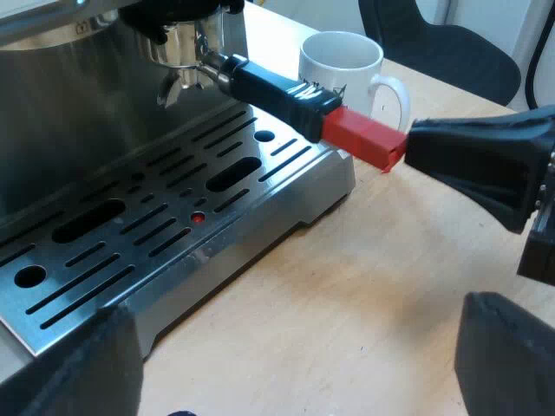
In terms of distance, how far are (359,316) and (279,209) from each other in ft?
0.336

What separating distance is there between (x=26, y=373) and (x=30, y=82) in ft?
0.981

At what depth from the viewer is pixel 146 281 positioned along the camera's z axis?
0.343m

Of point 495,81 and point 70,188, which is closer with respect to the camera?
point 70,188

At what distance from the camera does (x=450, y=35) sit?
1.153 m

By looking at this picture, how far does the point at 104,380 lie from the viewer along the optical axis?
0.099m

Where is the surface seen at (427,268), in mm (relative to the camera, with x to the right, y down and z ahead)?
(119, 39, 439)

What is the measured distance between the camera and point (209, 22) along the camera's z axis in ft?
1.105

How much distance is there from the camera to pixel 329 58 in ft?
1.795

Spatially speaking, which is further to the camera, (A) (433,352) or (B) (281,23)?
(B) (281,23)

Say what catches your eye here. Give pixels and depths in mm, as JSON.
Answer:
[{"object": "metal holder", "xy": [182, 48], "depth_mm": 334}]

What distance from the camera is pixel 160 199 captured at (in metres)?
0.398

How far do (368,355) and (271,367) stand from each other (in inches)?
2.76

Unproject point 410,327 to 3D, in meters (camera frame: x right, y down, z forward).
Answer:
(0.094, 0.080, 0.395)

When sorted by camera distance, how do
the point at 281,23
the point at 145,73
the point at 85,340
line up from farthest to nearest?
1. the point at 281,23
2. the point at 145,73
3. the point at 85,340

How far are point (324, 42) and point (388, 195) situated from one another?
17.2 cm

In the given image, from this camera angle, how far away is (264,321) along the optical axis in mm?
392

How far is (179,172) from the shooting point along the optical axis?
42.2cm
